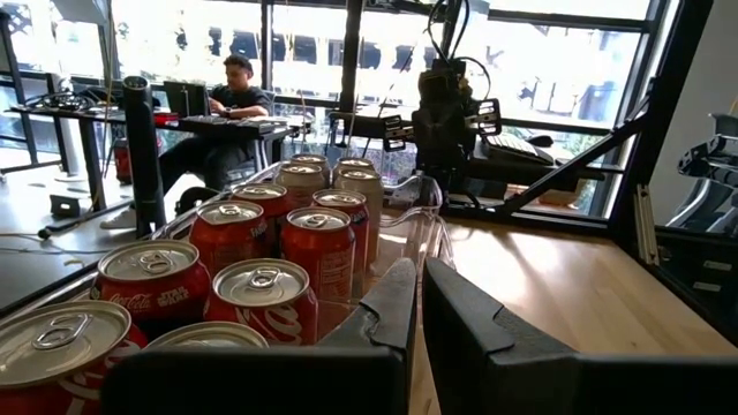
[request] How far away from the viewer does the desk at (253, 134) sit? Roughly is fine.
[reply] approx. 215 cm
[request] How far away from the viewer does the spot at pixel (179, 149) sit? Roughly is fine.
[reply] approx. 263 cm
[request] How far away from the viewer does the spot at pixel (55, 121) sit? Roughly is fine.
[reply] approx. 339 cm
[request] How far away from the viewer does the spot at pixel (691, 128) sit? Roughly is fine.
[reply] approx. 237 cm
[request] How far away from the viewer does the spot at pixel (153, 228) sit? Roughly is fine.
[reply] approx. 221 cm
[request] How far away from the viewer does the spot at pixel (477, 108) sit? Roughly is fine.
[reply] approx. 57 cm
